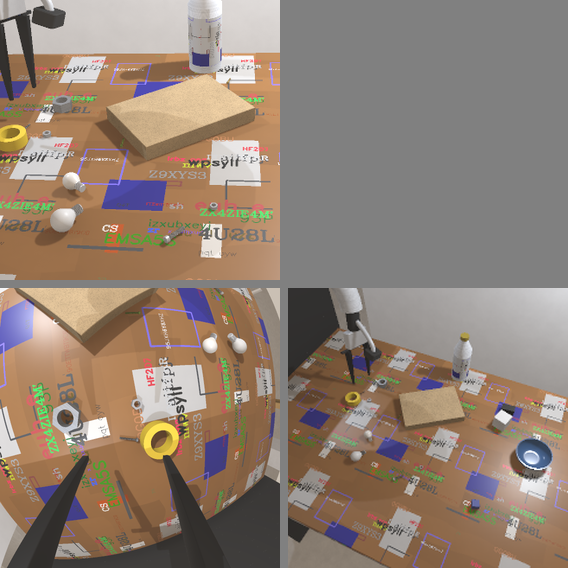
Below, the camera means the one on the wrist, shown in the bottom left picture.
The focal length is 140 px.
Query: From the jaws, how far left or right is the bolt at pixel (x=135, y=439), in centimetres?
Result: Right: 1.0 cm.
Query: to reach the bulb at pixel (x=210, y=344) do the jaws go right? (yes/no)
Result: Yes.
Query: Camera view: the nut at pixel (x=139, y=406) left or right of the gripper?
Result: Right.
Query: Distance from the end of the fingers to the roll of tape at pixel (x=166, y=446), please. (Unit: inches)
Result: 3.4 in.
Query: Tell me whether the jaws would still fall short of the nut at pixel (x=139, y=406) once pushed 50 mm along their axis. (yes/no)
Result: Yes.
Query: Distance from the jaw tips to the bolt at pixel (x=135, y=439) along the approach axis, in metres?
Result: 0.061 m.
